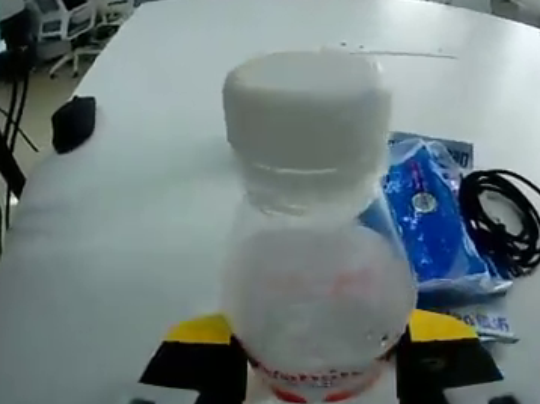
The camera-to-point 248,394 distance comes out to 0.17 m.
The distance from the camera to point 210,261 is 0.23 m.
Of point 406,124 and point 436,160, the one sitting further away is point 406,124.
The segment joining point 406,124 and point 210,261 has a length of 0.27 m.
